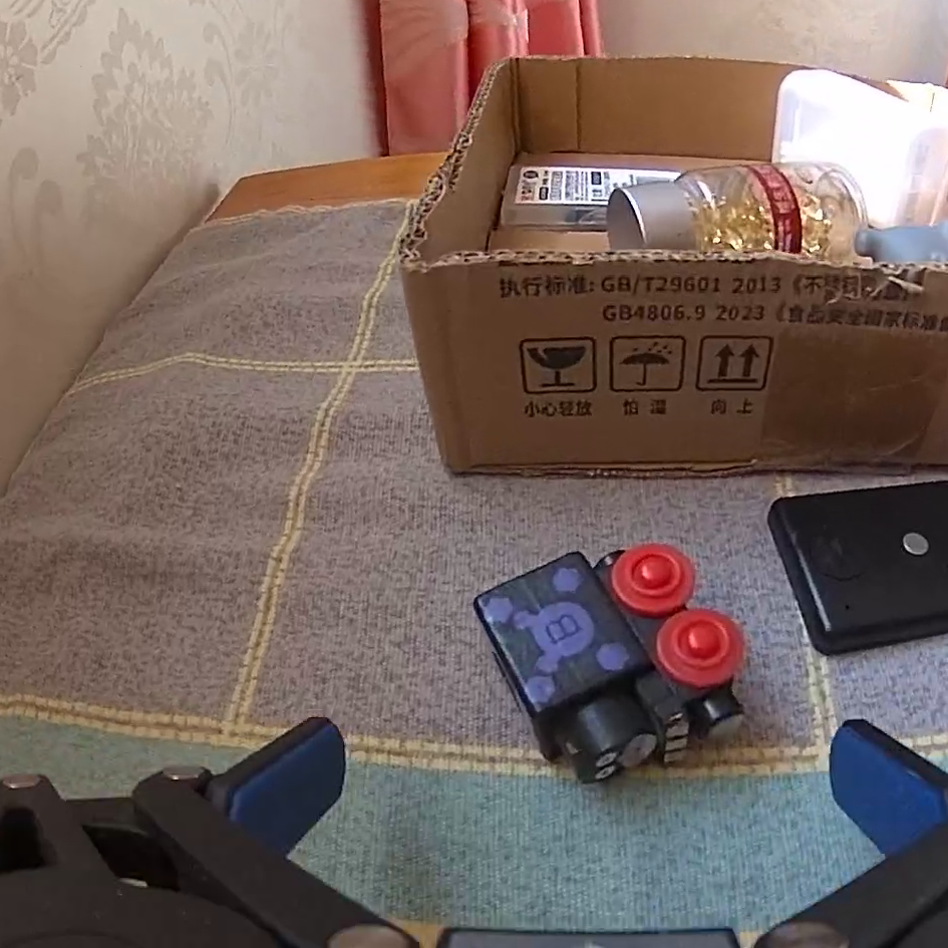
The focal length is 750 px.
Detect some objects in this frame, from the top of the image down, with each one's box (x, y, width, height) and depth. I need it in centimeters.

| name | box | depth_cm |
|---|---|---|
| glass jar | [608, 163, 258, 98] | 24.4 |
| black toy train | [475, 544, 271, 237] | 16.0 |

